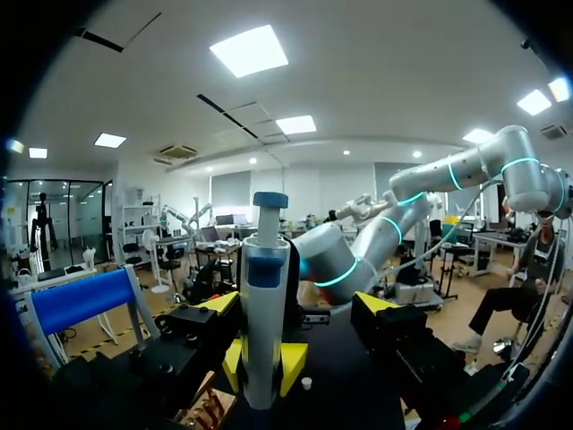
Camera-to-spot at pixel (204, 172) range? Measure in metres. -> 5.32 m.
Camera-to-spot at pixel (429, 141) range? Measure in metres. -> 3.06 m.
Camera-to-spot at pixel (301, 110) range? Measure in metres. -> 2.46 m.
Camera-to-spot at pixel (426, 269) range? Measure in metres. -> 2.15 m.
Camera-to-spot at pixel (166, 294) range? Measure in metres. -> 2.25 m.
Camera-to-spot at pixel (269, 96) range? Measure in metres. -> 2.02 m.
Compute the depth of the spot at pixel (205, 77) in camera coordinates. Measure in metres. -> 1.41 m.
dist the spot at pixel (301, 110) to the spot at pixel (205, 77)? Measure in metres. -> 1.49 m.
